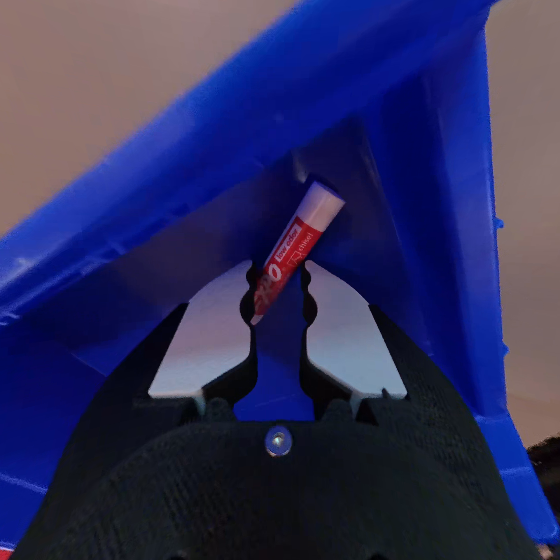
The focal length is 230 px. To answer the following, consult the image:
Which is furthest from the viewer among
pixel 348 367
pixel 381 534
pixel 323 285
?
pixel 323 285

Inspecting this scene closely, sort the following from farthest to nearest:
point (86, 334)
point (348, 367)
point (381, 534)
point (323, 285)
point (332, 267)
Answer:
point (86, 334) → point (332, 267) → point (323, 285) → point (348, 367) → point (381, 534)

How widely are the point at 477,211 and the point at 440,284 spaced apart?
0.153ft

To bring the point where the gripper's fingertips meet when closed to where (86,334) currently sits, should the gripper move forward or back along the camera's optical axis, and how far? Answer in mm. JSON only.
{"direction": "forward", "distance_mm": 38}

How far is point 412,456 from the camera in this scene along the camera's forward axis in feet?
0.16

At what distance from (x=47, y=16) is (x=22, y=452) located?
235 millimetres

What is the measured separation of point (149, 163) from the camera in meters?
0.04

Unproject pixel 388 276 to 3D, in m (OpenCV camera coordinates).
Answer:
(0.069, -0.002, 0.150)

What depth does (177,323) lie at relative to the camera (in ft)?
0.28

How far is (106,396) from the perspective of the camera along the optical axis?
0.06m

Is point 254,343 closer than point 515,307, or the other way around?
point 254,343

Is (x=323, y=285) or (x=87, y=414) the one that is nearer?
(x=87, y=414)

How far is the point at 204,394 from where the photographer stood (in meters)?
0.06

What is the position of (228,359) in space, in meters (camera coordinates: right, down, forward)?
(-0.016, 0.024, 0.072)

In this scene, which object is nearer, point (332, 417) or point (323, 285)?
point (332, 417)

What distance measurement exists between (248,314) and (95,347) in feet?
0.54

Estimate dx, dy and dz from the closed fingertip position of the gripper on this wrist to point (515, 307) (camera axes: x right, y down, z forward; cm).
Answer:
(16.5, 2.8, 2.0)

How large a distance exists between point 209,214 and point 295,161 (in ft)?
0.18

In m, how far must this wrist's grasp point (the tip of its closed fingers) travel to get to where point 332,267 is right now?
0.03

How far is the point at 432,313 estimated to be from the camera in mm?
147

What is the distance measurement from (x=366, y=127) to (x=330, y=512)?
0.13 metres

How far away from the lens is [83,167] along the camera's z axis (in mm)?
120

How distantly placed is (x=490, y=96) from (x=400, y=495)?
149 millimetres

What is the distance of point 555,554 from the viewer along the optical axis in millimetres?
647

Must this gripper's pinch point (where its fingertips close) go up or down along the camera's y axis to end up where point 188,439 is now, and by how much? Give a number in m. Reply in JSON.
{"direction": "down", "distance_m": 0.043}

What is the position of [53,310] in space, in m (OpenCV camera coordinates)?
(-0.163, 0.022, 0.169)

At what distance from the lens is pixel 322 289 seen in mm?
103
